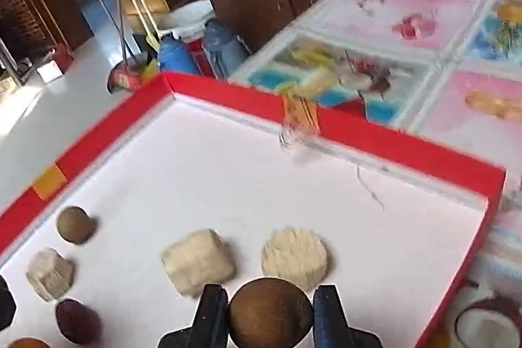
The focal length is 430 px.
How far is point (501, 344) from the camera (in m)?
0.148
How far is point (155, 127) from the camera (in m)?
0.317
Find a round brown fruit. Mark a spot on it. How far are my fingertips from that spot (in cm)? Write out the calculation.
Where the fingertips would meet: at (273, 304), depth: about 12.9 cm
Round brown fruit: at (268, 310), depth: about 11.1 cm
Forward = object depth - fingertip depth = 11.1 - 12.9 = -1.8 cm
Right of the fingertips: about -0.1 cm
Down from the fingertips: about -0.3 cm
Straight-line distance = sqrt(forward^2 + right^2 + down^2) = sqrt((-1.8)^2 + (-0.1)^2 + (-0.3)^2) = 1.8 cm
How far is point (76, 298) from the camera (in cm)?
21.8
